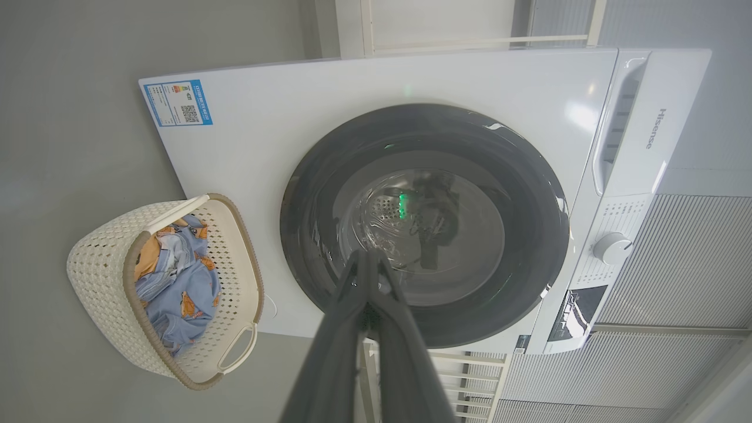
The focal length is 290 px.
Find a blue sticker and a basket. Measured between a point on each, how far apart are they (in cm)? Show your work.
Blue sticker: pixel (176, 97), depth ≈ 45.0 cm
Basket: pixel (103, 256), depth ≈ 34.6 cm
Gap in the image plane ≈ 22.9 cm
Depth gap = 45.0 - 34.6 = 10.4 cm
Distance = sqrt(gap in the image plane^2 + depth gap^2) = sqrt(22.9^2 + 10.4^2) = 25.2 cm
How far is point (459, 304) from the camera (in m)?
0.545
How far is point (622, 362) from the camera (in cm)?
136.1
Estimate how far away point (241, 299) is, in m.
0.579
